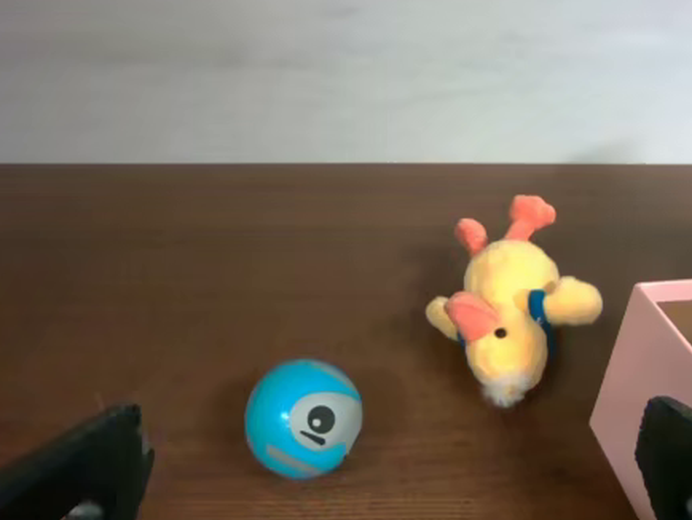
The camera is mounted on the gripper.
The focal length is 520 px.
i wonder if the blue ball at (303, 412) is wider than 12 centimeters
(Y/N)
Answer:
N
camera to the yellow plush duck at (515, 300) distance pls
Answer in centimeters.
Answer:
32.7 centimeters
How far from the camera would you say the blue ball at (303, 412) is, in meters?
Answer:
0.240 meters
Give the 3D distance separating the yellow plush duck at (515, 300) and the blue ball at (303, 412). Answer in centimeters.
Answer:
15.2 centimeters
